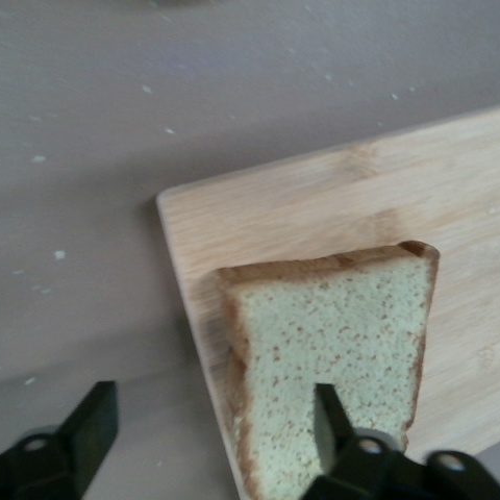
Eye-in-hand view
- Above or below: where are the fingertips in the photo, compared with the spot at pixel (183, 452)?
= Above.
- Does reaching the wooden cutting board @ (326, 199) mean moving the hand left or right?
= right
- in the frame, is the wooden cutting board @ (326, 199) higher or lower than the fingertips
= Higher.
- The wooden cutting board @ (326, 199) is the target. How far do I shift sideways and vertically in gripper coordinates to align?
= Right: 5.1cm / up: 8.1cm.
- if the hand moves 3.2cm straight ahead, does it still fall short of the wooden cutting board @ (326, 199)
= Yes.
